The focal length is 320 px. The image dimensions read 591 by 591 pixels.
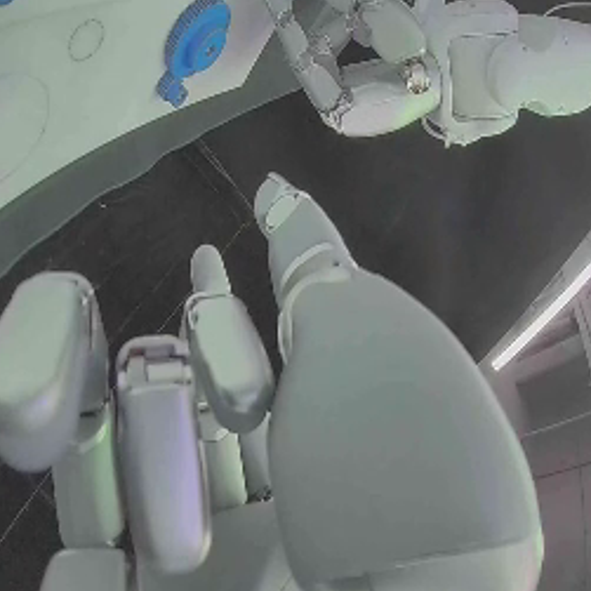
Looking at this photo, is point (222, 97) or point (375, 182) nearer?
point (222, 97)

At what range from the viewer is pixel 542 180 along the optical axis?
0.724 metres

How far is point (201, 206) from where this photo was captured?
0.840 m

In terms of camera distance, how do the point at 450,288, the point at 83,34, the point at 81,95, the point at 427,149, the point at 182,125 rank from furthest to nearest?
1. the point at 450,288
2. the point at 427,149
3. the point at 182,125
4. the point at 81,95
5. the point at 83,34

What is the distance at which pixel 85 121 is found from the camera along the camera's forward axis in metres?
0.187

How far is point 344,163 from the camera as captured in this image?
84.9 cm

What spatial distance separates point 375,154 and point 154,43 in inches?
28.29

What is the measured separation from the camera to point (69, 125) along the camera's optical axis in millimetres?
175

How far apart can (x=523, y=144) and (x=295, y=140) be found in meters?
0.631

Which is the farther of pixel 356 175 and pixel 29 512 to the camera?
pixel 356 175

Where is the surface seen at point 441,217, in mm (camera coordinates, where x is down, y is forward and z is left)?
(-185, 869, -427)

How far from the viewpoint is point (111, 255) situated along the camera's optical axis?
0.665m

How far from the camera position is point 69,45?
0.429ft

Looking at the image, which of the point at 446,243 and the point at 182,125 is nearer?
the point at 182,125

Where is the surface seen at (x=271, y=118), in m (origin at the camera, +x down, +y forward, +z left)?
(-0.388, 0.826, 0.065)

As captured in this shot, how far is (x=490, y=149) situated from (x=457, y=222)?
7.90 inches

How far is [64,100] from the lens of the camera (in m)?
0.155

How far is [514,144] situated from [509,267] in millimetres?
333

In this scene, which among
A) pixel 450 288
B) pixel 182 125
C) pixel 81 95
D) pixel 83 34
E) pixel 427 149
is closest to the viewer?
pixel 83 34

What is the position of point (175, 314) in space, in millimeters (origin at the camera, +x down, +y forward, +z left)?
(36, 745, 293)

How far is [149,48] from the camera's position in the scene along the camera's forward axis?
19.1cm

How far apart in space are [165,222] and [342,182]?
1.600ft

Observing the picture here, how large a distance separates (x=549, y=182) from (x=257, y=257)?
0.882 meters
